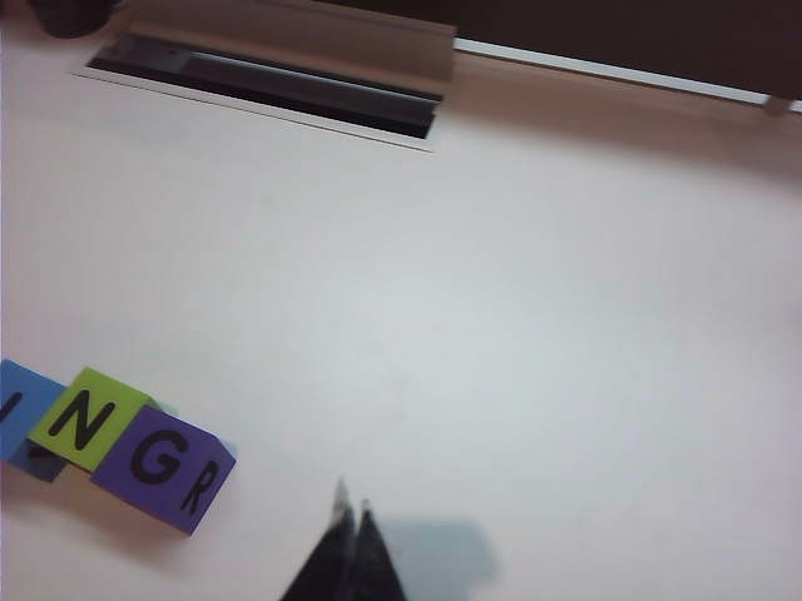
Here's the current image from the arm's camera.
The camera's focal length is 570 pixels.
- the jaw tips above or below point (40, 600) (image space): Above.
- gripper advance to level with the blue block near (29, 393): 197 millimeters.
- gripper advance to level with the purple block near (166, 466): 160 millimeters.
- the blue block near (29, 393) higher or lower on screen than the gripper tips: Higher.
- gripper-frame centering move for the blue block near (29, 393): 224 millimeters to the left and 147 millimeters down.
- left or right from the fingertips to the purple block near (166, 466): Left.
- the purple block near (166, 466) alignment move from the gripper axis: 130 millimeters to the left and 167 millimeters down.
